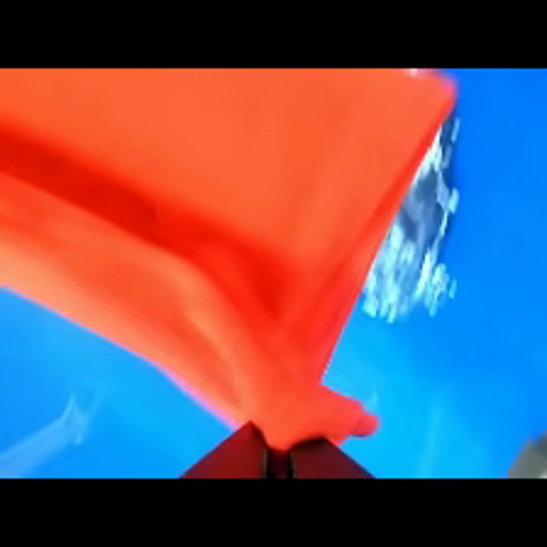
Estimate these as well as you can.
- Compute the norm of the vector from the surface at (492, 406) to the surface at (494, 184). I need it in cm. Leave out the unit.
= 10.9
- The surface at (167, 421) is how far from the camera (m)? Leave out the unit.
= 0.294
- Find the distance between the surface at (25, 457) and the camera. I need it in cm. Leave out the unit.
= 30.5
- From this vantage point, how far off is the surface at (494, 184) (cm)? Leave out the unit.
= 26.5
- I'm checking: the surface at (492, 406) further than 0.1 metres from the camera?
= Yes.
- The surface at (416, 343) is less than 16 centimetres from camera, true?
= No.
